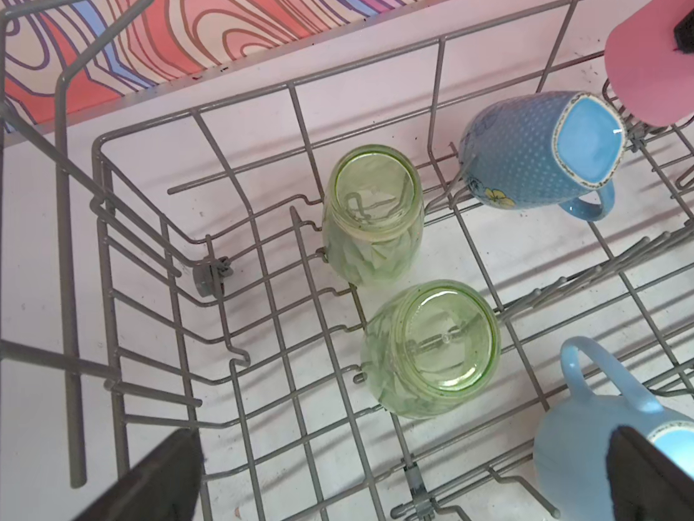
By how much, and which way, is the light blue mug at (x=543, y=145) off to the side of the gripper?
Options: right 0.087 metres | left 0.087 metres

right 0.087 metres

Which way is the dish rack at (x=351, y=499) from the hand, and how far along each of the hand's axes?
Options: right 0.036 metres / up 0.224 metres / forward 0.127 metres | left 0.036 metres / up 0.224 metres / forward 0.127 metres | right 0.036 metres / down 0.224 metres / forward 0.127 metres | left 0.036 metres / down 0.224 metres / forward 0.127 metres

left 0.036 metres / down 0.224 metres / forward 0.127 metres

How far is the light blue mug at (x=543, y=145) in front of your fingers, counting only the gripper's forward direction?
Options: 0.067 metres | 0.109 metres | 0.180 metres | 0.041 metres

0.180 metres

